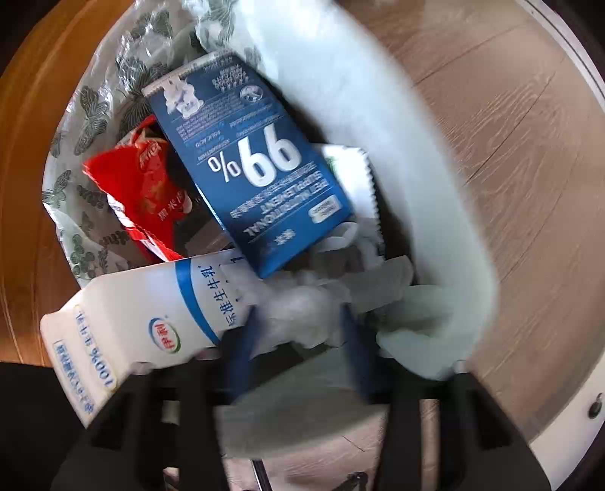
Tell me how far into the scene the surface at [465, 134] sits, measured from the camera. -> about 20.7 cm
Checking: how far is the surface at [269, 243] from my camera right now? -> about 9.0 cm
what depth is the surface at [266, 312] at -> about 9.6 cm
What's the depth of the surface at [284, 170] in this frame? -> about 9.1 cm
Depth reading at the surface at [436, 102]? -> about 21.2 cm
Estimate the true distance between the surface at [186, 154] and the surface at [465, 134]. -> about 29.9 cm
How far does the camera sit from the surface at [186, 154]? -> about 8.3 cm
